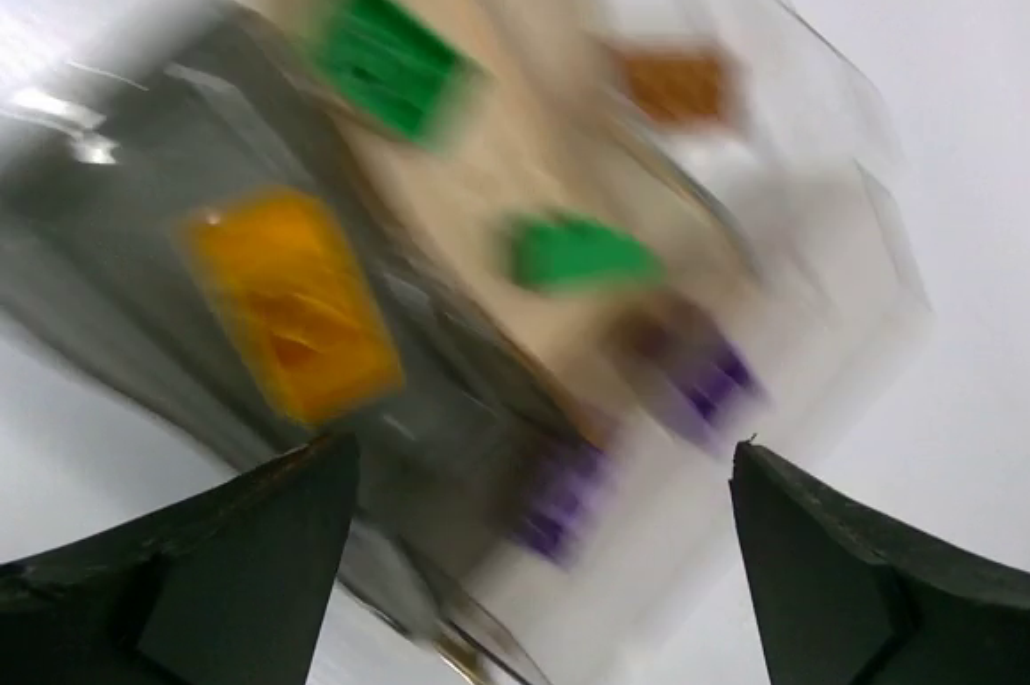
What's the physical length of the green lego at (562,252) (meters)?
0.051 m

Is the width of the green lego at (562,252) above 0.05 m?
no

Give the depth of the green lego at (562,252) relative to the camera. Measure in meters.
0.244 m

